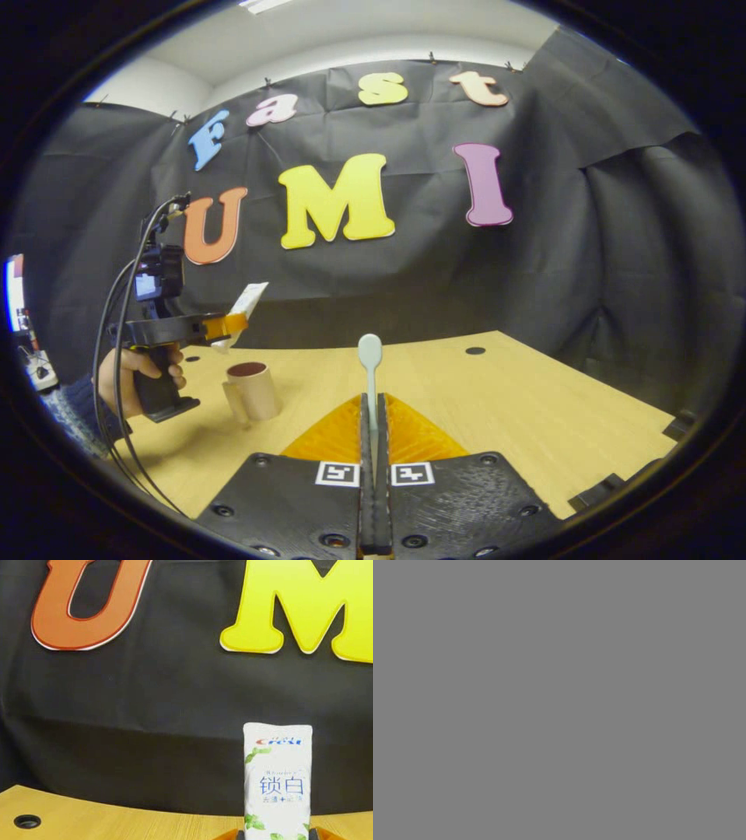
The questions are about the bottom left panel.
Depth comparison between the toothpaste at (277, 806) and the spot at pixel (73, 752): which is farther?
The spot at pixel (73, 752), I'd say.

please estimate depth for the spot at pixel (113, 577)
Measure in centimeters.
Depth: 50.3 centimeters.

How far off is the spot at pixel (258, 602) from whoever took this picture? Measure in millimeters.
Looks like 450 millimeters.

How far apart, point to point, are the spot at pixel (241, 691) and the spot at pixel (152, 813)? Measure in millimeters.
My estimate is 295 millimeters.

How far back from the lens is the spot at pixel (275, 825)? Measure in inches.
Estimated at 4.4 inches.

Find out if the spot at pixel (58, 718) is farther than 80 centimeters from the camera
No

